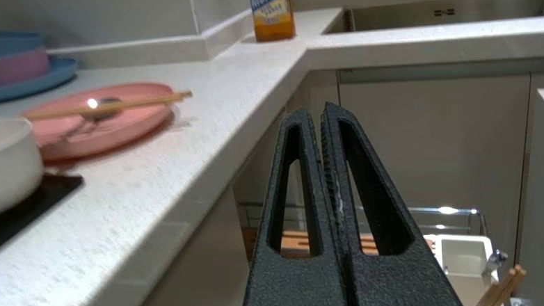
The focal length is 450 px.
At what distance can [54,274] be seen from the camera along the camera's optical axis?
0.290 meters

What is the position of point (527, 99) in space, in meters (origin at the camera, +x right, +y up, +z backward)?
(0.423, 0.088, -0.742)

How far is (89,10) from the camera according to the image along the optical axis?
819 mm

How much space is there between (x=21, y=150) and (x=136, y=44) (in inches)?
19.99

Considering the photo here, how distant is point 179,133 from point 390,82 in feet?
1.446

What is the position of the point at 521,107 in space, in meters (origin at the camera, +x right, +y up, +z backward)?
(0.416, 0.076, -0.749)

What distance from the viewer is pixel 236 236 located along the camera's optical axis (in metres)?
0.539

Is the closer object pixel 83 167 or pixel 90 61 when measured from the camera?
pixel 83 167

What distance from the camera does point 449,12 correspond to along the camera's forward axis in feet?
3.716

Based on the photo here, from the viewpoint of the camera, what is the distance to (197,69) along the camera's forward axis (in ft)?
2.459

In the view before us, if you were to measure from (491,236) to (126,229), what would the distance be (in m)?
0.763

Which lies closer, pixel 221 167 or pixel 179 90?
pixel 221 167

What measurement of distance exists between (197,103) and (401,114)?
1.315ft

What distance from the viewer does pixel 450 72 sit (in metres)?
0.754

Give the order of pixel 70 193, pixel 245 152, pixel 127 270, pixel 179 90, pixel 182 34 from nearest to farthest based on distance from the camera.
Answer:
pixel 127 270 → pixel 70 193 → pixel 245 152 → pixel 179 90 → pixel 182 34

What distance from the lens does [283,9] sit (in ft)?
2.748

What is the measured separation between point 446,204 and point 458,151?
11.3 cm

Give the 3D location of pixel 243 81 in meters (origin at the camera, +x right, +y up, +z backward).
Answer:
(-0.041, 0.103, -0.650)

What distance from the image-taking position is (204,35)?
796mm

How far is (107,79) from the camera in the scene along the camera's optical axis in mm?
777

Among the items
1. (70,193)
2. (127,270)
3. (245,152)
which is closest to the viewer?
(127,270)

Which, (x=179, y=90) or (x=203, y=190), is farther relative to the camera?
(x=179, y=90)

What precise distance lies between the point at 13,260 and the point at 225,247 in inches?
9.20
